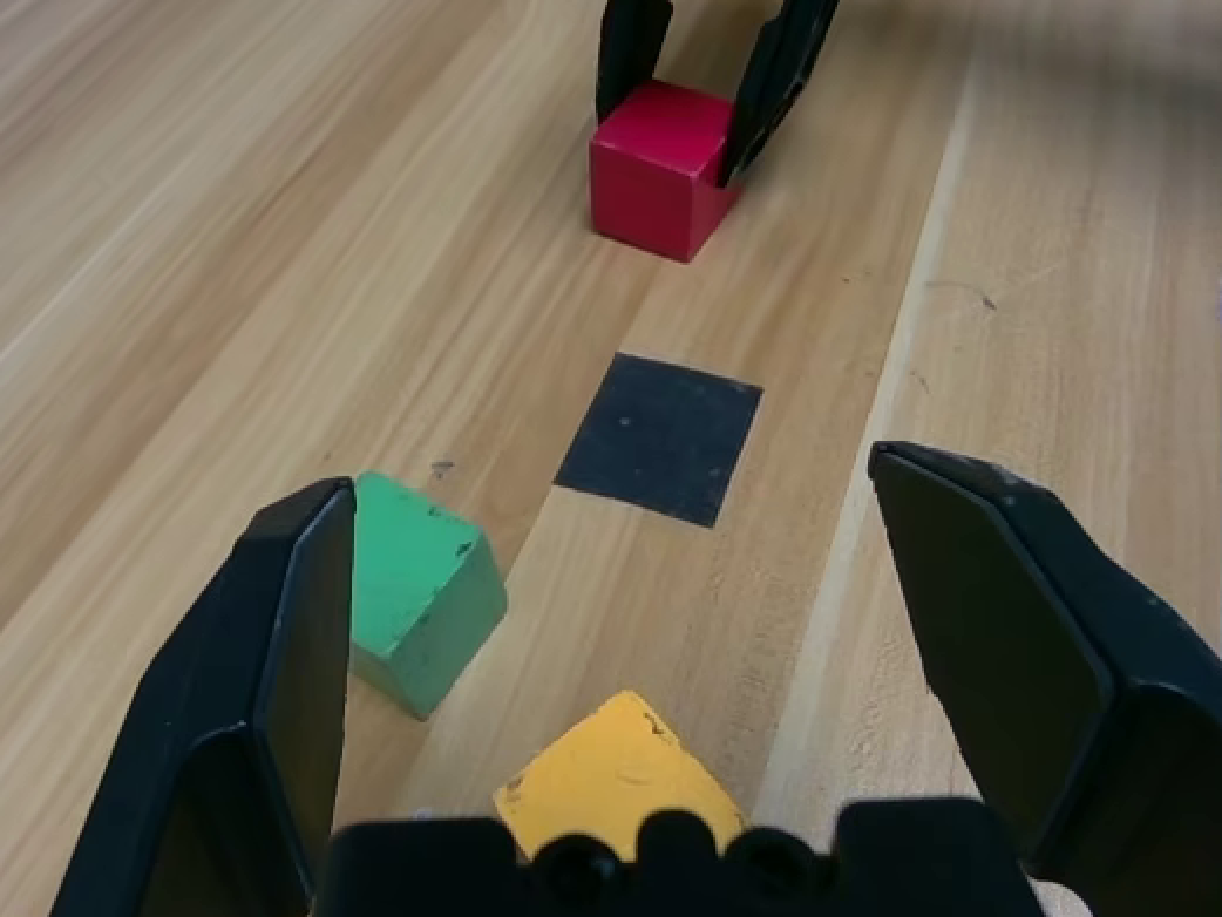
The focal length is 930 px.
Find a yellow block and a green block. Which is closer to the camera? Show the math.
Yellow block: at (620, 768), depth ≈ 18.6 cm
Green block: at (416, 587), depth ≈ 22.3 cm
Compare the depths: 18.6 < 22.3
Closer to the camera: yellow block
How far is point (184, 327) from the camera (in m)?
0.350
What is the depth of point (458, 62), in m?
0.426
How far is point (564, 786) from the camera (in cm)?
18.5
